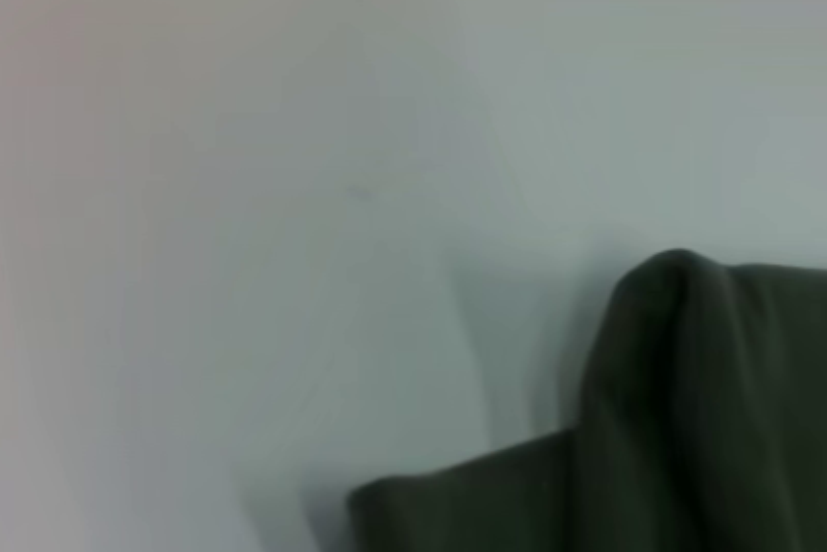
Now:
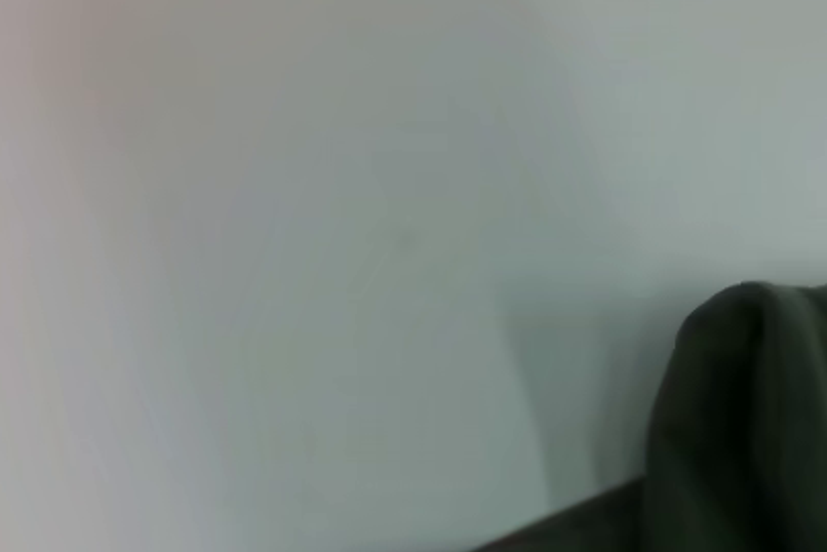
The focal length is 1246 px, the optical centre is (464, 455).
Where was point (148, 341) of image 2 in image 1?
[120, 258]
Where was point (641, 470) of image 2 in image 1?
[574, 419]
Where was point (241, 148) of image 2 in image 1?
[211, 92]
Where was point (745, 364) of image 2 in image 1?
[671, 326]
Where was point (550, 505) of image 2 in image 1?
[490, 445]
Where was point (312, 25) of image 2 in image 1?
out of view
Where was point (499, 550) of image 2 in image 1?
[443, 476]
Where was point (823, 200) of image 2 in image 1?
[741, 195]
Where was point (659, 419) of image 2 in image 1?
[591, 371]
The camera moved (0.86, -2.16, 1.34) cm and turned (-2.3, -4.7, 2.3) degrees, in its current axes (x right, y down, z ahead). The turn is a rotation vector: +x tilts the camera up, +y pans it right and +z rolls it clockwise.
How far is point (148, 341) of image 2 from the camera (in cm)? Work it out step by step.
Match in image 1: (120, 258)
Lens distortion: small
Corrected for the turn = (120, 258) rotated by (2.3, 4.7, -2.3) degrees = (217, 222)
Parallax in y = 222 - 341 = -119 px
Pixels from centre = 222 - 455 = -233 px
Depth = (focal length * move down - pixels from centre * move ahead) / parallax = (1246 * (-2.16) - (-233) * 1.34) / (-119) = (-2691.36 - (-312.22)) / (-119) = -2379.14 / (-119) = 20.0 cm
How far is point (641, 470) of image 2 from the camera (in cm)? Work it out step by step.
Match in image 1: (574, 419)
Lens distortion: small
Corrected for the turn = (574, 419) rotated by (2.3, 4.7, -2.3) degrees = (676, 362)
Parallax in y = 362 - 470 = -108 px
Pixels from centre = 362 - 455 = -93 px
Depth = (focal length * move down - pixels from centre * move ahead) / parallax = (1246 * (-2.16) - (-93) * 1.34) / (-108) = (-2691.36 - (-124.62)) / (-108) = -2566.74 / (-108) = 23.8 cm
